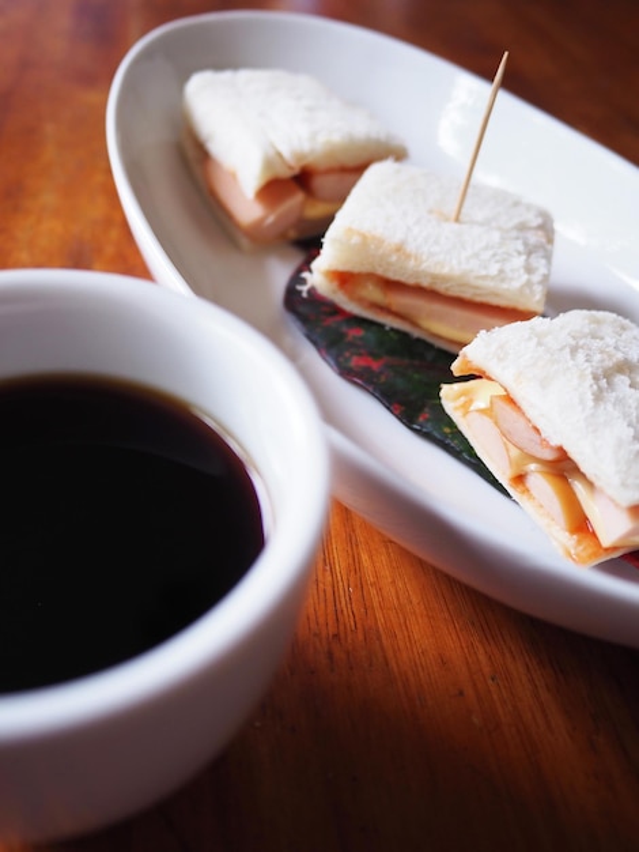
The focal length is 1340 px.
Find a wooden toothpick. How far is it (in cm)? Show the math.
Location: (480, 135)
Edge pixels: (454, 221), (506, 51)
Size in pixels = √((506 - 454)² + (221 - 51)²) = 178 px
True size ≈ 4.2 cm
Depth = focal length × true size / size in pixels = 1340 × 4.2 / 178 = 31.6 cm
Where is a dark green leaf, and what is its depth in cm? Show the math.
Location: (382, 365)
Edge pixels: (290, 281), (499, 487)
Size in pixels = √((499 - 290)² + (487 - 281)²) = 293 px
True size ≈ 7.0 cm
Depth = focal length × true size / size in pixels = 1340 × 7.0 / 293 = 32.0 cm
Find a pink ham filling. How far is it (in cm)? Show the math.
Location: (424, 305)
Edge pixels: (332, 278), (528, 319)
Size in pixels = √((528 - 332)² + (319 - 278)²) = 200 px
True size ≈ 4.9 cm
Depth = focal length × true size / size in pixels = 1340 × 4.9 / 200 = 32.8 cm
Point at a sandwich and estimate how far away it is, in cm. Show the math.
Location: (435, 256)
Edge pixels: (321, 245), (549, 267)
Size in pixels = √((549 - 321)² + (267 - 245)²) = 229 px
True size ≈ 5.6 cm
Depth = focal length × true size / size in pixels = 1340 × 5.6 / 229 = 32.8 cm
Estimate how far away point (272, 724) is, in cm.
23.7
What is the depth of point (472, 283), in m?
0.323
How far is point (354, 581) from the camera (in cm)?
26.3
